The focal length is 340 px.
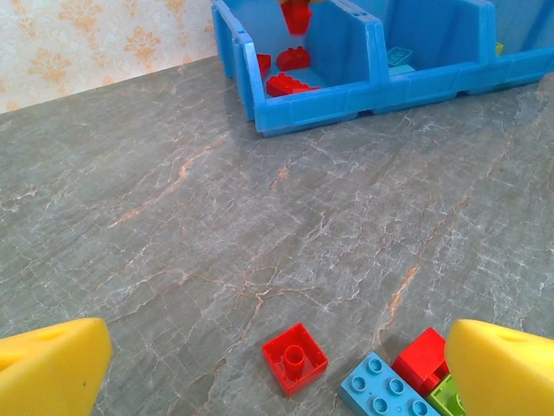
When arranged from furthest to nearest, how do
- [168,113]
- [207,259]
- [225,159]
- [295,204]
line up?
[168,113] > [225,159] > [295,204] > [207,259]

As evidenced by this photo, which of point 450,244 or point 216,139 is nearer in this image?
point 450,244

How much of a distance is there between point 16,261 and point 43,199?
3.19 inches

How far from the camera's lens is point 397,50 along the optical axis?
1.775 ft

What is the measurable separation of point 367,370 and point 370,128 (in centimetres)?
30.6

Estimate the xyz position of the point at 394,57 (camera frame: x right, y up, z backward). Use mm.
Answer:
(189, 235, -527)

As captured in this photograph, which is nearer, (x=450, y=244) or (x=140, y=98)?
(x=450, y=244)

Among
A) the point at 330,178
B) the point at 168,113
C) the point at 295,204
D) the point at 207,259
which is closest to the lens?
the point at 207,259

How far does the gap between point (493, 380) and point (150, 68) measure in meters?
0.639

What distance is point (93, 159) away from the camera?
406 millimetres

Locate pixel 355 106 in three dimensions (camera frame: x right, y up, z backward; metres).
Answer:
(0.100, 0.124, -0.411)

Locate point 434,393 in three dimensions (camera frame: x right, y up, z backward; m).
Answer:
(0.095, -0.109, -0.199)

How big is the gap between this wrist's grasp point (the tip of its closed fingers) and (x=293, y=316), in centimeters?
17.4

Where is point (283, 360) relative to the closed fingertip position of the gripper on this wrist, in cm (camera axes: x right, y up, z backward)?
(0.6, -6.8, -13.5)

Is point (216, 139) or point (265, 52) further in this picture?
point (265, 52)

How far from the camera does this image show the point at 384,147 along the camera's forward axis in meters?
0.404

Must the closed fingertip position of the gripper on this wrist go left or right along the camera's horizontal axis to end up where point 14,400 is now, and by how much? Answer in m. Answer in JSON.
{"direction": "left", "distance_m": 0.048}

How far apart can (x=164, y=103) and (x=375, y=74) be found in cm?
29.4

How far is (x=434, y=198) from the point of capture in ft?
1.122

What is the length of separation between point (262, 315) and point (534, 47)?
1.857 feet

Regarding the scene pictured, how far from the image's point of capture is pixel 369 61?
389mm

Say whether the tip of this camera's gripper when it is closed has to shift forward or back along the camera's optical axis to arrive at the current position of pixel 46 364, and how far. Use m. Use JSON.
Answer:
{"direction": "back", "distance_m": 0.024}

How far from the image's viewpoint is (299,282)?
28.1 cm

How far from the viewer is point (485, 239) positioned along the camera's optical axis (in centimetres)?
30.5

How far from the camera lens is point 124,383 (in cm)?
23.1

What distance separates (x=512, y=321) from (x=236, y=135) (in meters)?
0.337

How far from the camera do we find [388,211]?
33.3cm
